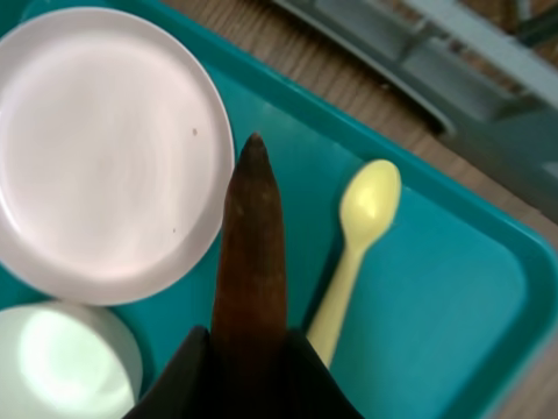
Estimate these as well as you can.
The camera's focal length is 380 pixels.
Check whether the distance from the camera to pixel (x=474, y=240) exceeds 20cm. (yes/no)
Yes.
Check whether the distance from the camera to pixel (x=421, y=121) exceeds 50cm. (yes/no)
No.
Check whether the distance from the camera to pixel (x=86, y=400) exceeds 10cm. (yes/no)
Yes.
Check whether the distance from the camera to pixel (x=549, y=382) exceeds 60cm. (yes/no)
No.
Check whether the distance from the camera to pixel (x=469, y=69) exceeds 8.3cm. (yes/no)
Yes.
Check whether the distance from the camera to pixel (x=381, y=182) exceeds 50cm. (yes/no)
No.
